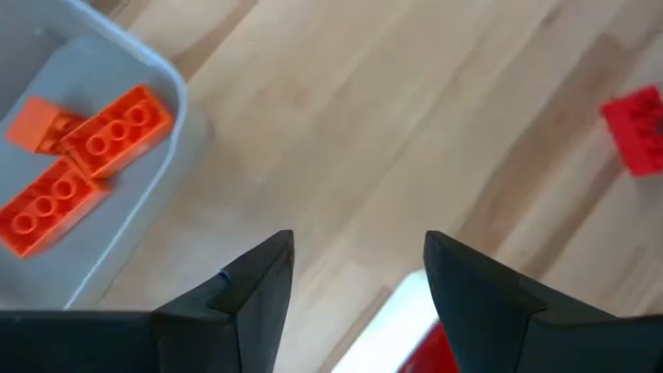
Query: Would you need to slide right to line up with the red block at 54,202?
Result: nope
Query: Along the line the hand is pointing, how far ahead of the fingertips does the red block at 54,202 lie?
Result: The red block at 54,202 is 4.0 in ahead.
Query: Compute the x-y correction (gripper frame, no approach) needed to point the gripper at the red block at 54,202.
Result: The gripper should go 7.6 in left and 1.0 in down.
